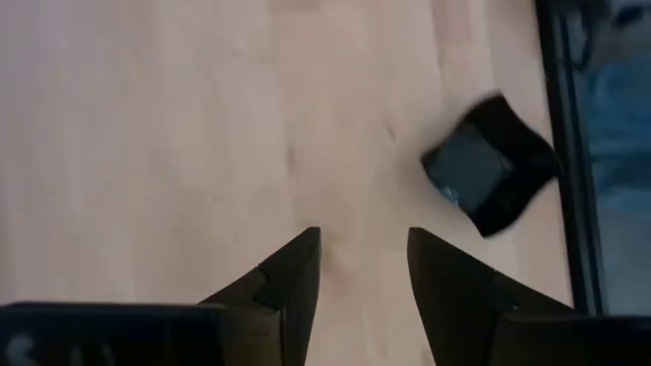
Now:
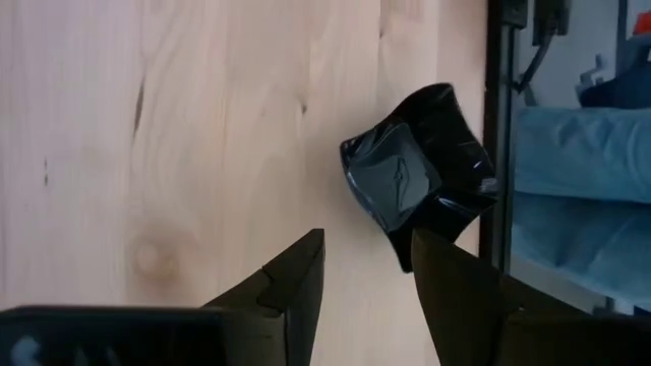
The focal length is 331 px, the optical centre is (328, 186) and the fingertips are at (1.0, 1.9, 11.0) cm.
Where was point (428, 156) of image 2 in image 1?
[497, 147]
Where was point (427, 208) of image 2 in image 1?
[504, 185]
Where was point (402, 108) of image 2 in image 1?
[462, 119]
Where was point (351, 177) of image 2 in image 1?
[432, 177]
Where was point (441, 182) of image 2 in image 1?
[512, 164]
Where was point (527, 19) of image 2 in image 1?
[574, 10]
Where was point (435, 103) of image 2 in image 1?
[491, 111]
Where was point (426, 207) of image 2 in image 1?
[503, 184]
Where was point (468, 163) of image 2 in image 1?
[525, 148]
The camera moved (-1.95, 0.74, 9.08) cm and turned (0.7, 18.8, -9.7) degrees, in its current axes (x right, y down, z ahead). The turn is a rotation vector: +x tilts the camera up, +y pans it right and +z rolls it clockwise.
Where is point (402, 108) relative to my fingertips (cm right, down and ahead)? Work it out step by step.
Same point in image 1: (462, 119)
Lens distortion: small
With the camera's turn undone = (462, 119) rotated by (-0.7, -18.8, 9.7) degrees = (355, 141)
Parallax in x = 355 - 402 = -47 px
Pixels from centre = 355 - 328 = 27 px
Depth = (focal length · move right - pixels from centre · move ahead) / parallax = (331 · (-1.95) - 27 · 9.08) / (-47) = (-645.45 - 245.16) / (-47) = -890.61 / (-47) = 18.9 cm
Right of the camera = (x - centre x) · depth / focal length = (402 - 328) · 18.9 / 331 = 4.2 cm
Down from the camera = (y - centre y) · depth / focal length = (108 - 186) · 18.9 / 331 = -4.5 cm
From the fingertips = (right, down, depth) - fingertips = (4.2, -4.5, 18.9) - (1.0, 1.9, 11.0) = (3.2, -6.4, 7.9) cm
Would the fingertips close on that exact spot? no
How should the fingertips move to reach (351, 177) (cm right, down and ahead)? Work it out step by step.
Same point in image 1: (432, 177)
Lens distortion: small
With the camera's turn undone = (432, 177) rotated by (-0.7, -18.8, 9.7) degrees = (320, 189)
Parallax in x = 320 - 351 = -31 px
Pixels from centre = 320 - 328 = -8 px
Depth = (focal length · move right - pixels from centre · move ahead) / parallax = (331 · (-1.95) - (-8) · 9.08) / (-31) = (-645.45 - (-72.64)) / (-31) = -572.81 / (-31) = 18.5 cm
Right of the camera = (x - centre x) · depth / focal length = (351 - 328) · 18.5 / 331 = 1.3 cm
Down from the camera = (y - centre y) · depth / focal length = (177 - 186) · 18.5 / 331 = -0.5 cm
From the fingertips = (right, down, depth) - fingertips = (1.3, -0.5, 18.5) - (1.0, 1.9, 11.0) = (0.3, -2.4, 7.5) cm
Would the fingertips close on that exact spot? no
